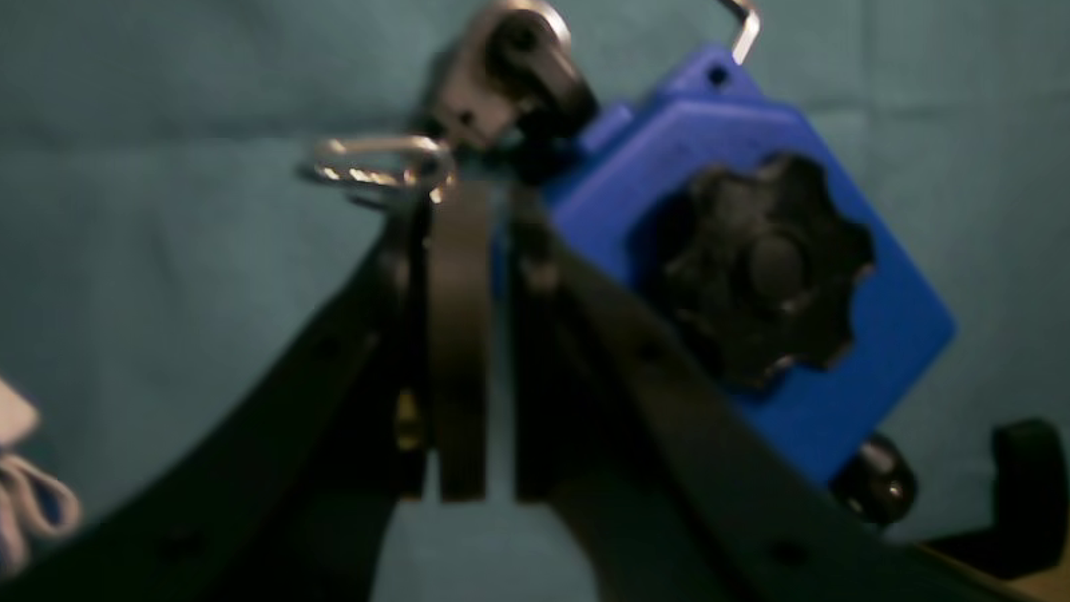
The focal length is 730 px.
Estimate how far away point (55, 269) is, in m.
0.190
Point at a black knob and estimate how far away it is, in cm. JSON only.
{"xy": [768, 254], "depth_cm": 18.8}
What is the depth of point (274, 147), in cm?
20.6
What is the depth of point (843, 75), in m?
0.266
